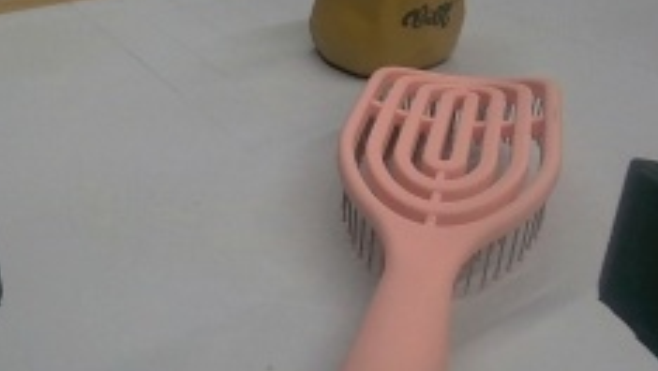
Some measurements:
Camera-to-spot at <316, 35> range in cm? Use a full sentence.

The spot at <316, 35> is at a depth of 34 centimetres.

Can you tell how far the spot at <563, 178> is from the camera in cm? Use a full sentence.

The picture puts the spot at <563, 178> at a depth of 27 centimetres.

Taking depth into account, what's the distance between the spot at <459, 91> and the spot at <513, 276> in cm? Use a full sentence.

A string stretched from the spot at <459, 91> to the spot at <513, 276> would measure 7 centimetres.

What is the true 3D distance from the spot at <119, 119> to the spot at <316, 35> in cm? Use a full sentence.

Measured in 3D, the distance from the spot at <119, 119> to the spot at <316, 35> is 12 centimetres.

